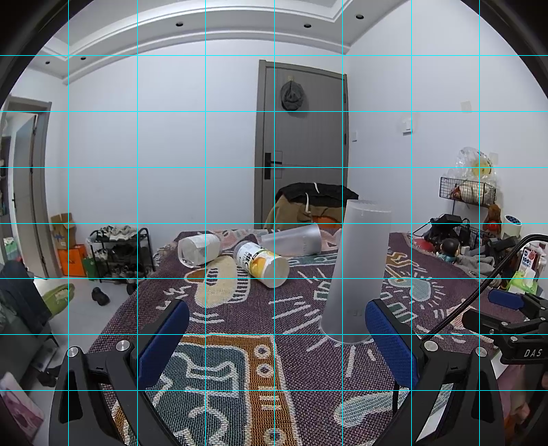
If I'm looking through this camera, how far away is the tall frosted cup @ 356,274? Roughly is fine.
233 millimeters
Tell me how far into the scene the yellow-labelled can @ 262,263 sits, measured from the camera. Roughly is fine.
385 millimeters
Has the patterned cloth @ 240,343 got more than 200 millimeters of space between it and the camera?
yes
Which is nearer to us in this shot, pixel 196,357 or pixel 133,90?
pixel 196,357
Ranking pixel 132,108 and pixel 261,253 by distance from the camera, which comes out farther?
pixel 132,108
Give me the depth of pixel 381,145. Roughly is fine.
1334 millimeters
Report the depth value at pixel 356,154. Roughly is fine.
1715 millimeters
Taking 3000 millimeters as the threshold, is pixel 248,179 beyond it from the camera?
no
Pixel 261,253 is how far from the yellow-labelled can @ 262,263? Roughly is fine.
26 millimeters
